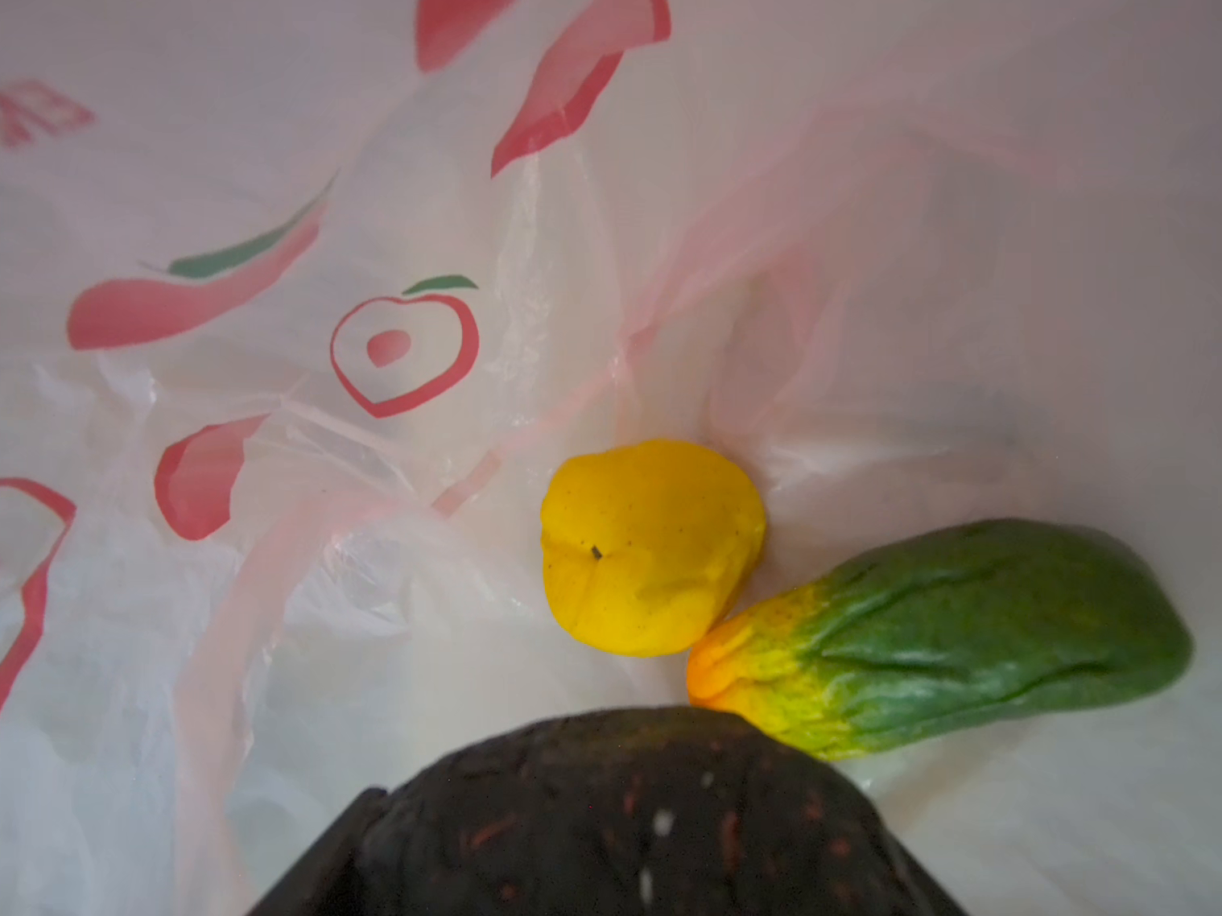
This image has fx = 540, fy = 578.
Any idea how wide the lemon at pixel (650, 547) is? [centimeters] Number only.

7.9

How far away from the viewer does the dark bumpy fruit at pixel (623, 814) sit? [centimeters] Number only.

6.9

